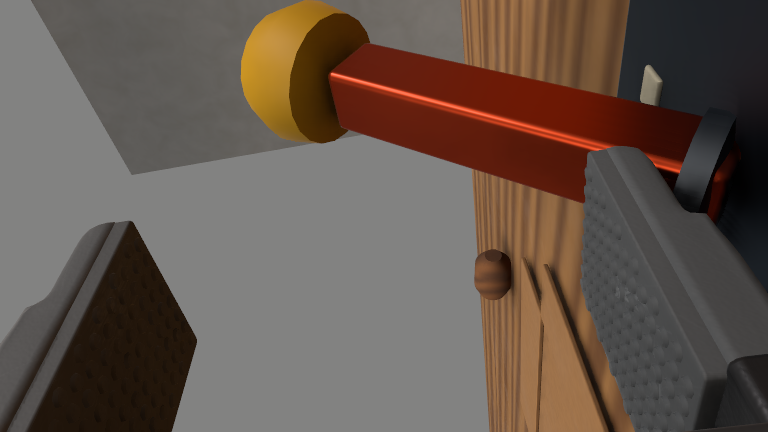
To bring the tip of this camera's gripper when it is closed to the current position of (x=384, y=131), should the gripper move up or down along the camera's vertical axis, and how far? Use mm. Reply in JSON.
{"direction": "up", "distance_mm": 30}

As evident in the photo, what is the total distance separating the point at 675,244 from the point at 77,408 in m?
0.10

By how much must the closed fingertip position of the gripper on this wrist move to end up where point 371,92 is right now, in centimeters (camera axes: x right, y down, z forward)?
(0.0, -3.9, 1.9)

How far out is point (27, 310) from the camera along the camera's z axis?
106mm

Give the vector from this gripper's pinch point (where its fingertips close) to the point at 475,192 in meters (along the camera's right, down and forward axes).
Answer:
(0.107, -0.035, 0.565)

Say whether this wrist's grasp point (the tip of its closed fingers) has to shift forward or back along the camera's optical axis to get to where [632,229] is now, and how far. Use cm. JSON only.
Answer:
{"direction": "back", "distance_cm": 3.4}

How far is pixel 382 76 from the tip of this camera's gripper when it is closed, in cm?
4.7

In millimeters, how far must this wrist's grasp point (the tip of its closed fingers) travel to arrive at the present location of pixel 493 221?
464

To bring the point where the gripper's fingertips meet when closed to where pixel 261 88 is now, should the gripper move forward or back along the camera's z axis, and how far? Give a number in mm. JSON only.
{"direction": "forward", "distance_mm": 29}

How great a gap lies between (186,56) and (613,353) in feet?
24.67

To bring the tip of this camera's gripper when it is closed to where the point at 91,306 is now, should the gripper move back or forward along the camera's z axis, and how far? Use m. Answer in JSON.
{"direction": "back", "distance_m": 0.026}

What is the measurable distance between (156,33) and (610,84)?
7.36m

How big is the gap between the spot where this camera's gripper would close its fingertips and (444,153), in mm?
35

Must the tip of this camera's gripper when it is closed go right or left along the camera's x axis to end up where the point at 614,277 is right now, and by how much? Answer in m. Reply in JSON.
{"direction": "right", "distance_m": 0.044}

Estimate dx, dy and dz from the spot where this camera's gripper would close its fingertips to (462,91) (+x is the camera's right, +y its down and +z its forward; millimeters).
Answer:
(21, -37, 10)

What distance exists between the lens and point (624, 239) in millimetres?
100

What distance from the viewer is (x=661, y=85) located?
5.48 inches

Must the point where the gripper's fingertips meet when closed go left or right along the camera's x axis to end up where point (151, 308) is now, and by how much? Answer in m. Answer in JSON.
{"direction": "left", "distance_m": 0.045}

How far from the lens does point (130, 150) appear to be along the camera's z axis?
7857 mm

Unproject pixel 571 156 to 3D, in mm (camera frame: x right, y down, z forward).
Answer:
(39, -12, 126)
